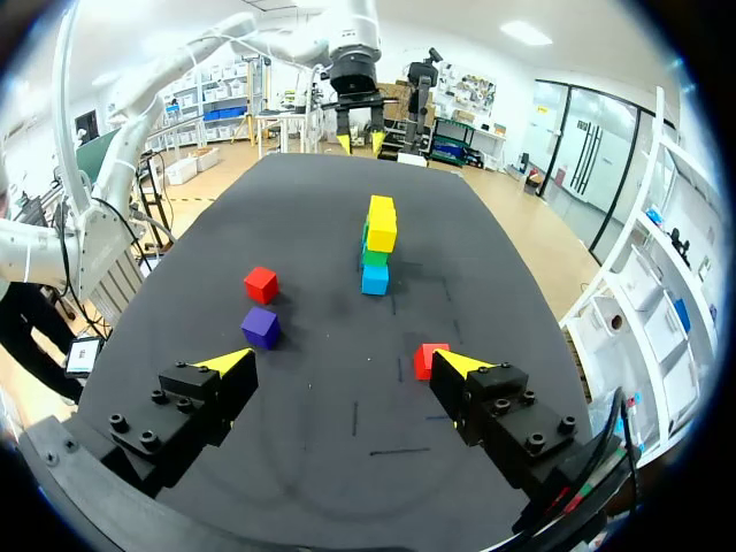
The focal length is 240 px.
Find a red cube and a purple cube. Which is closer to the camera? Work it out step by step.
Red cube: pixel (261, 282), depth ≈ 27.3 cm
Purple cube: pixel (261, 328), depth ≈ 22.6 cm
Compare the depths: 22.6 < 27.3
Closer to the camera: purple cube
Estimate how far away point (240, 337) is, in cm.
24.7
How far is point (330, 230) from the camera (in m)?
0.42
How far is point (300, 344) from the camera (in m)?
0.25
